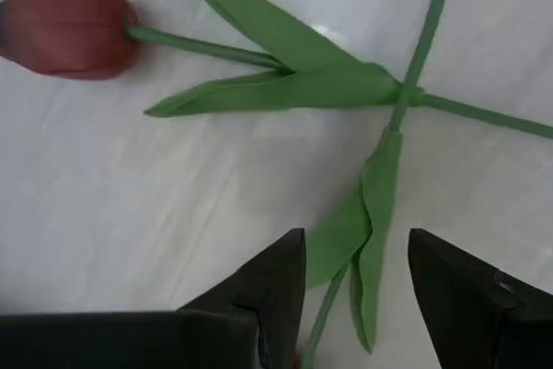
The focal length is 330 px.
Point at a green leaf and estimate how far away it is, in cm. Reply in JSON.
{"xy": [320, 88], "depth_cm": 12.5}
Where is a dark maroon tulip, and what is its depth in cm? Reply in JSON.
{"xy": [60, 36], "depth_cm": 11.1}
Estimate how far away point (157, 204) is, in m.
0.151
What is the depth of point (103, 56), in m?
0.118
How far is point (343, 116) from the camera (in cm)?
13.7
